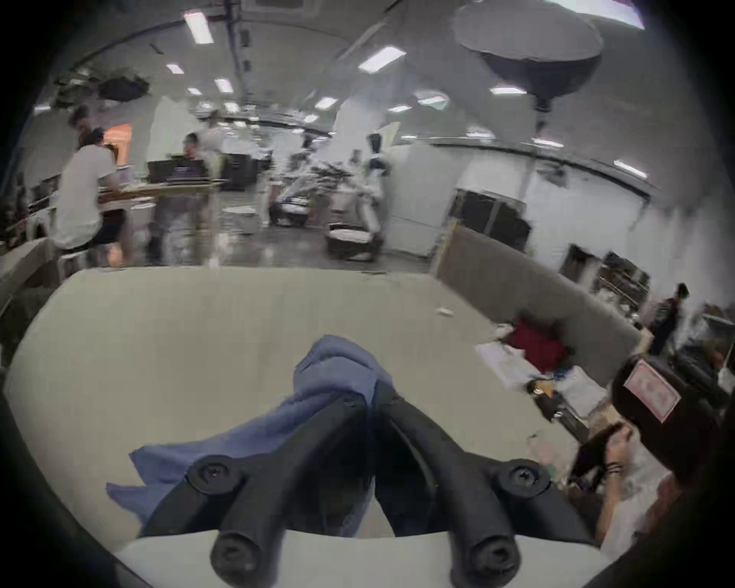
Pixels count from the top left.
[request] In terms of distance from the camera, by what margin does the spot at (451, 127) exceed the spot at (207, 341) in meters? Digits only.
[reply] 5.69
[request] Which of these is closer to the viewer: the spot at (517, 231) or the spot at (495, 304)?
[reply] spot at (495, 304)
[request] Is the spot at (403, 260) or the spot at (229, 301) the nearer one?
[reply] spot at (229, 301)
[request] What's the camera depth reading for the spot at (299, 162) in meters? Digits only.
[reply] 2.83
